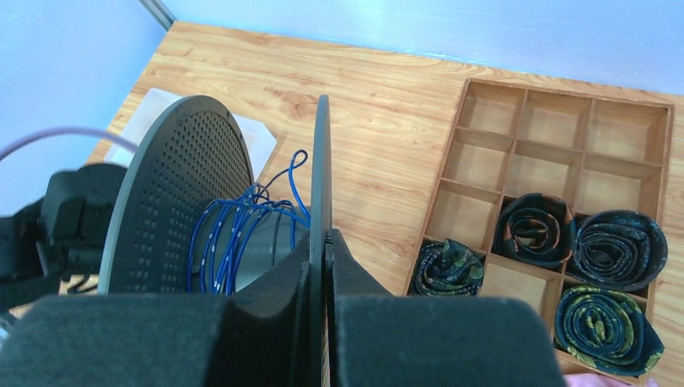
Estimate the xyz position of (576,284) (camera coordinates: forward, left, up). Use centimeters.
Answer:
(40.1, -27.7, -10.9)

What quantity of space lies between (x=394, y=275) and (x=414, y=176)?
156 mm

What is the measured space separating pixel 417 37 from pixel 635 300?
0.479 metres

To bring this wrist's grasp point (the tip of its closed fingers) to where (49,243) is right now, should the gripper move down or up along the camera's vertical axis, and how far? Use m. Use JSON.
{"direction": "down", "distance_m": 0.030}

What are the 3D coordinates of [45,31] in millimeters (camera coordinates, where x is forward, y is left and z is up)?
(653, 556, 303)

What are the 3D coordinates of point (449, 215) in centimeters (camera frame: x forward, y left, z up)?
(50.7, -16.2, -3.6)

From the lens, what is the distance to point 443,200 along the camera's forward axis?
517mm

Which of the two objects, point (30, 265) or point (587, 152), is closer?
point (30, 265)

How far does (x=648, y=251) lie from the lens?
0.383m

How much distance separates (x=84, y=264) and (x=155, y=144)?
0.970 ft

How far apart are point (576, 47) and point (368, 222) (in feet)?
1.275

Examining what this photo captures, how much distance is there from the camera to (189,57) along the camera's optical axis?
0.777 m

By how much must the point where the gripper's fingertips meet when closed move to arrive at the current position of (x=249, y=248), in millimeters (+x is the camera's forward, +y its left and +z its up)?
(13, 36, -7)

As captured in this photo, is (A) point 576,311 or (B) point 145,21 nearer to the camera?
(A) point 576,311

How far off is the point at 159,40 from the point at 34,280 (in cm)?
72.8

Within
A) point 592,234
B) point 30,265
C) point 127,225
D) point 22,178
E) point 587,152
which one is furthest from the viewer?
point 22,178

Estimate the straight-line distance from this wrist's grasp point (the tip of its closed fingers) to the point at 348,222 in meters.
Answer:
0.399

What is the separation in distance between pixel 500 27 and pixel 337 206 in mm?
362

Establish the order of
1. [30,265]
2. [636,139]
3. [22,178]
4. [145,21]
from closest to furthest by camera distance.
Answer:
[30,265], [636,139], [22,178], [145,21]

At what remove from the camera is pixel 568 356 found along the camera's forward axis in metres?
0.377

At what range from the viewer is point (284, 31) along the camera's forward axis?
72.4 cm

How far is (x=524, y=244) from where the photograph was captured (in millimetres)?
429

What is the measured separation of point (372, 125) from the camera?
597 mm

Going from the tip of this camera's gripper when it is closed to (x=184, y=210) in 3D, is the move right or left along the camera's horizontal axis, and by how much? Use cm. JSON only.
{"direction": "left", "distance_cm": 6.1}

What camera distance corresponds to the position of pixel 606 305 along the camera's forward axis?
38.9 cm

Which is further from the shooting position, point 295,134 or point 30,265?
point 295,134

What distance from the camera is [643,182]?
1.489ft
